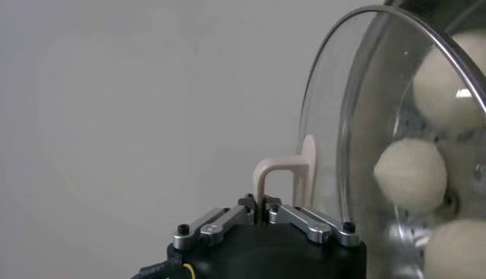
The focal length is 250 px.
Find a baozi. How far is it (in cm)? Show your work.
Location: (408, 174)
Edge pixels: (410, 139), (410, 211)
Apparent span = 211 - 139 = 72 px
Real span ≈ 7.5 cm
Depth = focal length × real span / apparent span = 250 × 7.5 / 72 = 26.0 cm
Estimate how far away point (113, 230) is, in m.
0.55
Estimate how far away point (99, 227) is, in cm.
54.9
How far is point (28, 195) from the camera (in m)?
0.55
